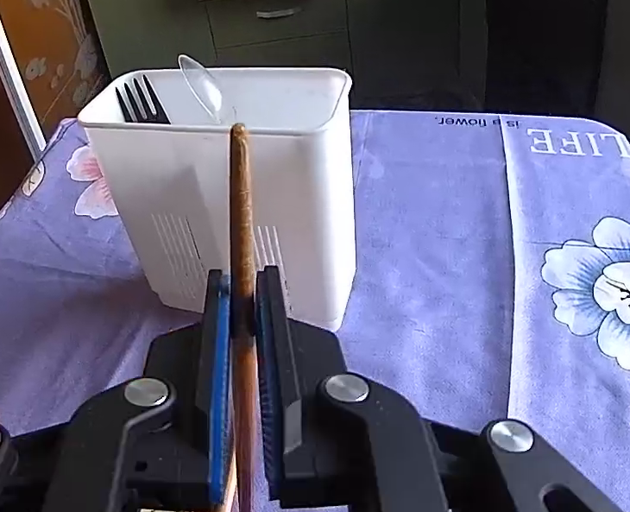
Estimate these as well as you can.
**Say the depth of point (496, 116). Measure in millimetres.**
517 millimetres from the camera.

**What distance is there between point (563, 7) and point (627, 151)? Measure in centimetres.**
The distance is about 72 centimetres.

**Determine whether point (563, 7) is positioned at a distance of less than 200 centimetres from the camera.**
Yes.

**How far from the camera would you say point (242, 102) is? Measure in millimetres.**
It's about 294 millimetres away.

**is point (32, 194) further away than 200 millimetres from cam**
Yes.

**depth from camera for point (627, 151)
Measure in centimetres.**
I'd say 45 centimetres.

